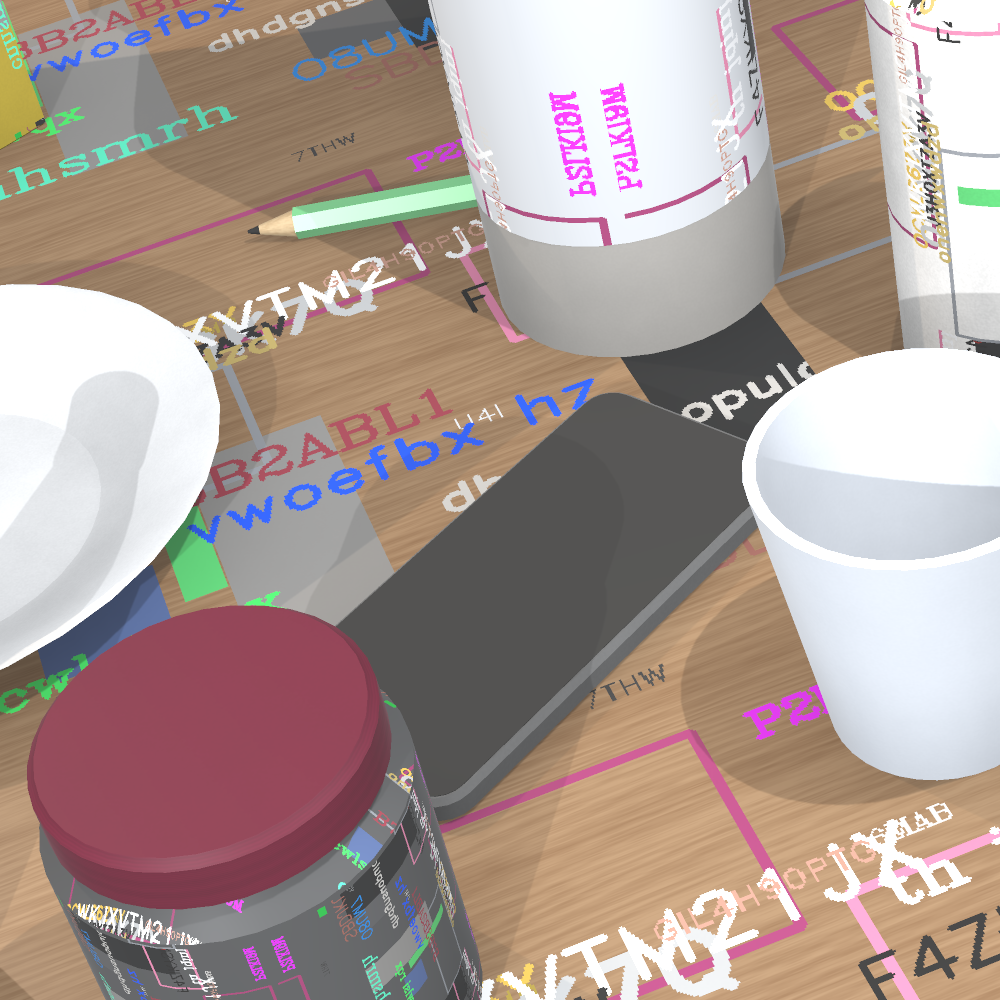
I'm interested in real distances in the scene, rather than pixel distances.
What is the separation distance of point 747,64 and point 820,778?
214mm

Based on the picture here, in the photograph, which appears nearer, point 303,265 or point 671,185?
point 671,185

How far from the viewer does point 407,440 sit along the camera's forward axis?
723 mm

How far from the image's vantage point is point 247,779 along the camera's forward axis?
494 millimetres

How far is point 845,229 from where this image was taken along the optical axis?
759 mm

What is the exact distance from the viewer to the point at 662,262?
0.711 meters

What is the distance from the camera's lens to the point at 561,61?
0.668 metres

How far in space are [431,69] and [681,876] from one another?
384 mm

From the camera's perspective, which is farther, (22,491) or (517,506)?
(22,491)

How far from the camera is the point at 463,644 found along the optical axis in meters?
0.643

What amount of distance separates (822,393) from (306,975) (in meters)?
0.184

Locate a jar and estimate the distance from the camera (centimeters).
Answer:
(246, 820), 48.6 centimeters

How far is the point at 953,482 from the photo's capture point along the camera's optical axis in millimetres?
599

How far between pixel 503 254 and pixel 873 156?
0.431 ft

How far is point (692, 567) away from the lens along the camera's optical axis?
2.128ft

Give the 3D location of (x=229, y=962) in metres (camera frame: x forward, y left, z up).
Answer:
(0.495, 0.053, -0.091)

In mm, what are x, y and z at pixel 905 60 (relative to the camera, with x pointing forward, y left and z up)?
(619, -100, 108)
